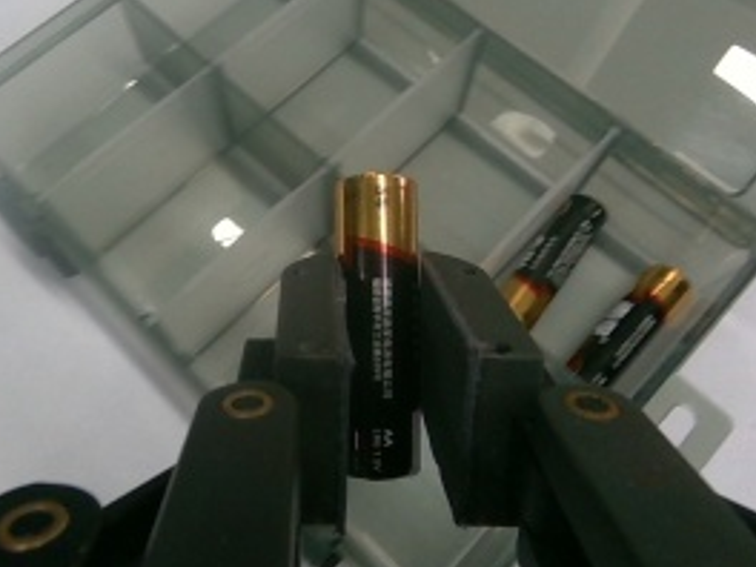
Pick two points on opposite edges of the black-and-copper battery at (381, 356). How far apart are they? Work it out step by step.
Actual span ≈ 4.6 cm
Edges: (375, 172), (386, 476)
Span in pixels = √((386 − 375)² + (476 − 172)²) = 304 px
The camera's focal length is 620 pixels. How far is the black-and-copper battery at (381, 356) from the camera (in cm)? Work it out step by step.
Distance = focal length × actual span / span in pixels = 620 × 4.6 / 304 = 9.4 cm
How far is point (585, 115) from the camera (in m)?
0.180
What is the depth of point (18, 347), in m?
0.197
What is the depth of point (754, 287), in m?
0.194
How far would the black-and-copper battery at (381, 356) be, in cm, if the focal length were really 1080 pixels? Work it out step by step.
Distance = focal length × actual span / span in pixels = 1080 × 4.6 / 304 = 16.3 cm
